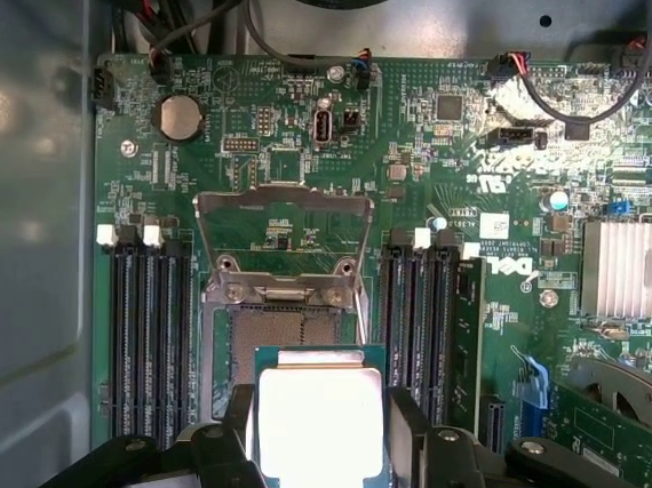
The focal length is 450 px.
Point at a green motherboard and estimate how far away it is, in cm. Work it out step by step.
Pixel: (403, 157)
Edge pixels: (95, 266), (583, 274)
Apparent span = √((583 − 95)² + (274 − 266)²) = 488 px
Actual span ≈ 22.6 cm
Distance from the camera = focal length × actual span ÷ apparent span = 450 × 22.6 ÷ 488 = 20.8 cm
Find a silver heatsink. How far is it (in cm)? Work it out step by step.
Pixel: (619, 248)
Edge pixels: (617, 223), (617, 317)
Apparent span = 317 − 223 = 94 px
Actual span ≈ 4.1 cm
Distance from the camera = focal length × actual span ÷ apparent span = 450 × 4.1 ÷ 94 = 19.6 cm
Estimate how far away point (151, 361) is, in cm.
21.1
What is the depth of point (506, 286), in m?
0.21
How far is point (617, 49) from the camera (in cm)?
20.2
